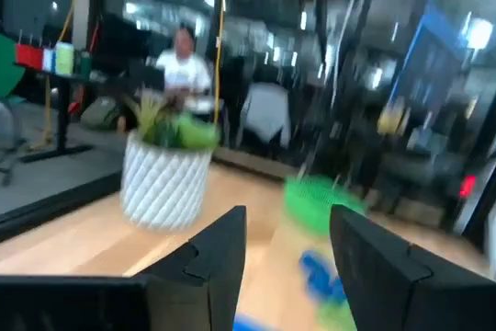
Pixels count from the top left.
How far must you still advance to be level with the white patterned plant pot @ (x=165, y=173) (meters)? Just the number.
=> 0.302
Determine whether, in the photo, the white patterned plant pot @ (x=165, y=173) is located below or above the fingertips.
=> above
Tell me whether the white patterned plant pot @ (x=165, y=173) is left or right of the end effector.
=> left
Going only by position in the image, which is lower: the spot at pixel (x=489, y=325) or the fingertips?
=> the spot at pixel (x=489, y=325)
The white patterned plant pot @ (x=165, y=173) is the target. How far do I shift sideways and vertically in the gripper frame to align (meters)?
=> left 0.142; down 0.097
